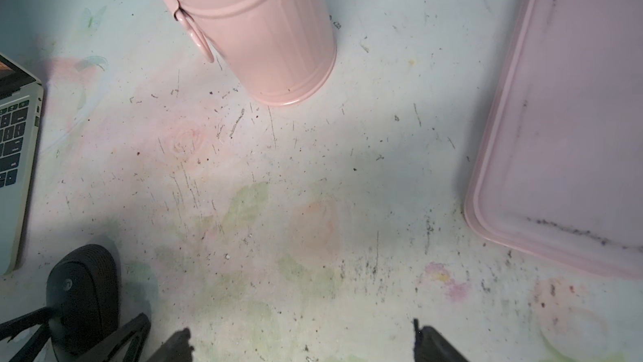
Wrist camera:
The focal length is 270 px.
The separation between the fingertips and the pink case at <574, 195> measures 0.166 m.
